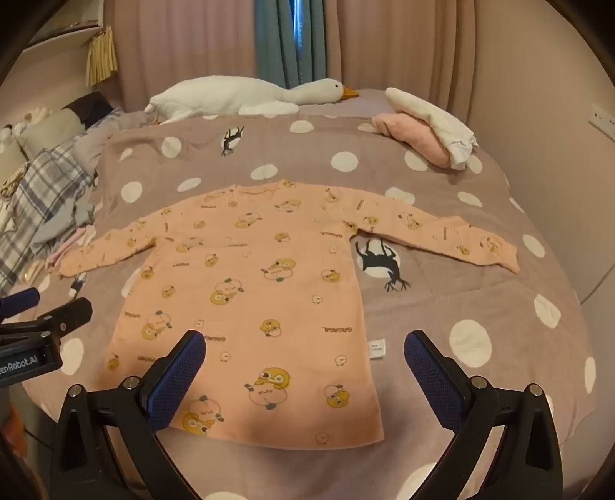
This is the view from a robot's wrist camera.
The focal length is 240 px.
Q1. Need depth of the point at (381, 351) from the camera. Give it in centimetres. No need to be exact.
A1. Looking through the camera, the point at (381, 351) is about 24 centimetres away.

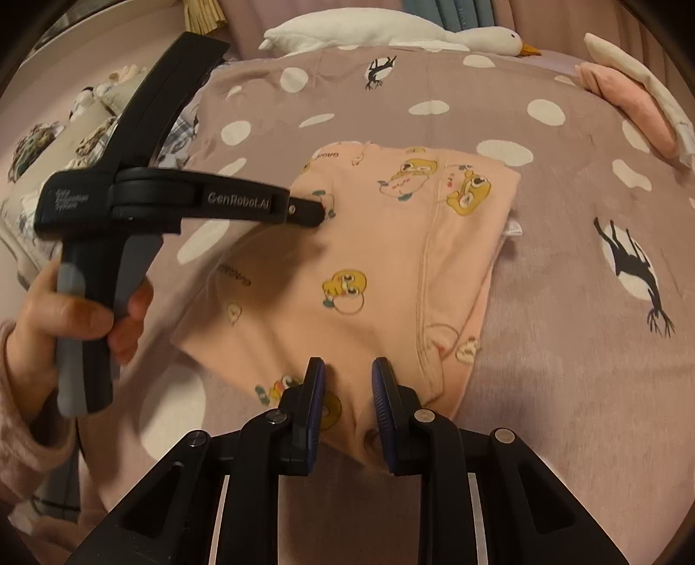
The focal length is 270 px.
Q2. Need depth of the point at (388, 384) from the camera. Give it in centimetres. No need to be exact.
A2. Looking through the camera, the point at (388, 384) is about 9 centimetres away.

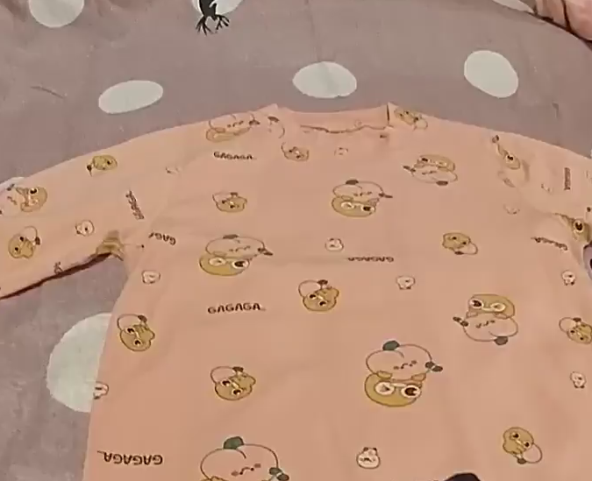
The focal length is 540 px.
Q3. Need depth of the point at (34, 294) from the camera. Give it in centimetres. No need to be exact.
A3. Looking through the camera, the point at (34, 294) is about 33 centimetres away.

